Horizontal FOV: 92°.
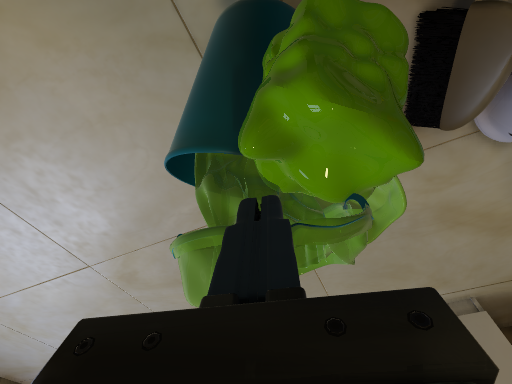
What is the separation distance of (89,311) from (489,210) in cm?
168.6

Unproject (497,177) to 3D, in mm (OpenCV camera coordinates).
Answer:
(701, -42, 718)

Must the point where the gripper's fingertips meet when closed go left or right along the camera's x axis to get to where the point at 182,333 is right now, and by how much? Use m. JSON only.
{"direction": "left", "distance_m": 0.022}

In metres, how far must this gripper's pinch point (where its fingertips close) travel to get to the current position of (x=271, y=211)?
0.027

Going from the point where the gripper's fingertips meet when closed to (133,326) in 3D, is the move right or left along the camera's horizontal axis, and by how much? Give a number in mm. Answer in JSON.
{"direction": "left", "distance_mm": 36}

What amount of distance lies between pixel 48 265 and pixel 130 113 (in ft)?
2.609

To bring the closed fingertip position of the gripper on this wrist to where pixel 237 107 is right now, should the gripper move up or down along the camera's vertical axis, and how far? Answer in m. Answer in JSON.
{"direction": "up", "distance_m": 0.120}

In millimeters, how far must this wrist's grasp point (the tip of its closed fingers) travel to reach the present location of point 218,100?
217

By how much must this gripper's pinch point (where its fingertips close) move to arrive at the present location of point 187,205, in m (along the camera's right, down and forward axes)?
(-0.222, 0.028, 0.634)

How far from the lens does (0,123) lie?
2.048ft

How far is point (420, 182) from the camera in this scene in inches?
28.72

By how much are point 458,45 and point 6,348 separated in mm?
2411

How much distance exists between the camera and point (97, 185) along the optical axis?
74.0 centimetres

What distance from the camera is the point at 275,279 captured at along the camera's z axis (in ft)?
0.273

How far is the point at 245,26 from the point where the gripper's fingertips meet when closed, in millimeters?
325

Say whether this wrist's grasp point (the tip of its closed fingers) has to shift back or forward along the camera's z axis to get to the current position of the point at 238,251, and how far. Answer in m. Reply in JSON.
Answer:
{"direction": "back", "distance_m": 0.052}

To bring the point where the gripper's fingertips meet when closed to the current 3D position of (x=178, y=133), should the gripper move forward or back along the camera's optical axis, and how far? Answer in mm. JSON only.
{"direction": "forward", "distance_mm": 189}

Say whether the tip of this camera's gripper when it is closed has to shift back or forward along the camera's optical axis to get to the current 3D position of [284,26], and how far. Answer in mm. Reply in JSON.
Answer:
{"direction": "forward", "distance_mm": 210}

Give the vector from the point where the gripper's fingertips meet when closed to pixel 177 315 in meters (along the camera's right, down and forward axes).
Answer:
(-0.025, 0.017, -0.088)

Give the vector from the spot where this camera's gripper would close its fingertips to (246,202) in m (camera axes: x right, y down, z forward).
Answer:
(-0.010, -0.009, -0.012)
